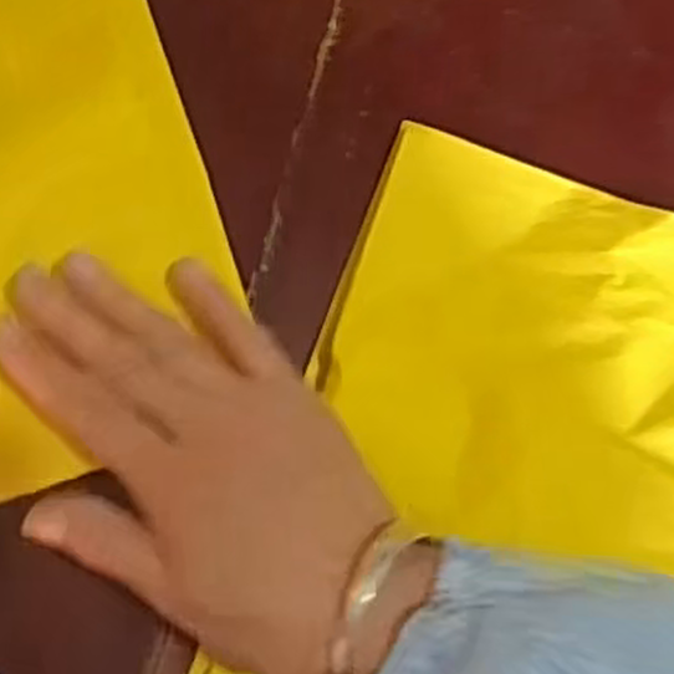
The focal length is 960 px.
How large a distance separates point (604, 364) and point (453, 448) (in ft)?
0.24

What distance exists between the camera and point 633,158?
470mm

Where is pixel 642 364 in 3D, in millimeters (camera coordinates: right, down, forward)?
(122, 8, 431)

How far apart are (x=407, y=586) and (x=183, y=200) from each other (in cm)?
17.6

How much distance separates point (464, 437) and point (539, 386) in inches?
1.49

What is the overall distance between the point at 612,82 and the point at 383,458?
0.22 meters

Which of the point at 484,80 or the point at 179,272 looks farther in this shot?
the point at 484,80

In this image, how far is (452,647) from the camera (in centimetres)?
31.0

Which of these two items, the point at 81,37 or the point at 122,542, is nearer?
the point at 122,542

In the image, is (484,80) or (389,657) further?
(484,80)

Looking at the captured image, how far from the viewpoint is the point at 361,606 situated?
32.4 centimetres

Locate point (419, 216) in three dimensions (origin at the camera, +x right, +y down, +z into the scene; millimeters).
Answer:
(35, -53, 427)

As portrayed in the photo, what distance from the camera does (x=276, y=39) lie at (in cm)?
45.6

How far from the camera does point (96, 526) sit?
0.35 meters

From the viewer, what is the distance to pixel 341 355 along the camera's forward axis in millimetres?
406

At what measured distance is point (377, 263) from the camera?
0.42 meters

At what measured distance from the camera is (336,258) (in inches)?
17.05

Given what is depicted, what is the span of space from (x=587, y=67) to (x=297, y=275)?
179 millimetres

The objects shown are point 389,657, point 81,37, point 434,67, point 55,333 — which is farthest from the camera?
point 434,67

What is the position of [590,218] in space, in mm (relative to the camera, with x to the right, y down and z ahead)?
(110, -55, 447)

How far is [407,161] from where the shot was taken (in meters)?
0.43

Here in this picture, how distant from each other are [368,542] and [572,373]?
0.437 feet

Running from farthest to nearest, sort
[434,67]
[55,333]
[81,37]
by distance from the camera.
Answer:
1. [434,67]
2. [81,37]
3. [55,333]
